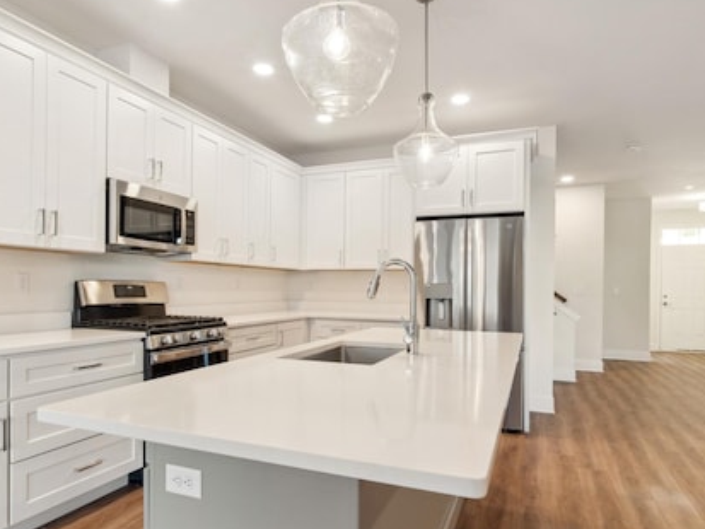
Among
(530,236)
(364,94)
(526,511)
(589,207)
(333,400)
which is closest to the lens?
(333,400)

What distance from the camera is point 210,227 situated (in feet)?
12.3

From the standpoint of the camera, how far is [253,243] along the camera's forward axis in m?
4.30

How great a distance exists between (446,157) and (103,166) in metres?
2.04

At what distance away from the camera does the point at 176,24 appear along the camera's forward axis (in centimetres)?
281

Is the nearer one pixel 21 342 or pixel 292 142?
pixel 21 342

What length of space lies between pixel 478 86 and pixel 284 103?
62.3 inches

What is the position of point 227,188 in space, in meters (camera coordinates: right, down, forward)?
(-1.06, -0.63, 3.96)

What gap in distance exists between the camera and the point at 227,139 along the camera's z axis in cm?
395

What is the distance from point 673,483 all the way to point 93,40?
4.57 m

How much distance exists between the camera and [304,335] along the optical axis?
4.65 meters

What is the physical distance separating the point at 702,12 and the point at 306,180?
3.44 metres

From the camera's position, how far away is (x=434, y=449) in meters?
0.83

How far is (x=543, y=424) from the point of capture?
13.7 feet

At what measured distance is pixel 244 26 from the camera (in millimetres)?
2833

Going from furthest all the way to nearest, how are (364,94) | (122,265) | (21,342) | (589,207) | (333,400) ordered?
1. (589,207)
2. (122,265)
3. (21,342)
4. (364,94)
5. (333,400)

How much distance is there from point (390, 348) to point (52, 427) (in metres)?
1.65

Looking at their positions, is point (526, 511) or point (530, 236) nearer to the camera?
point (526, 511)

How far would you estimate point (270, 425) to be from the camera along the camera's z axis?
0.96 meters

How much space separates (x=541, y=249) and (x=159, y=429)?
4.43 metres

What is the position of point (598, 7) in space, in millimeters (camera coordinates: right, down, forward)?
(1325, -1387, 2670)

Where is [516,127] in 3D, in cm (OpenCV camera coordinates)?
(157, -131, 466)

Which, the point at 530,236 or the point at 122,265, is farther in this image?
the point at 530,236
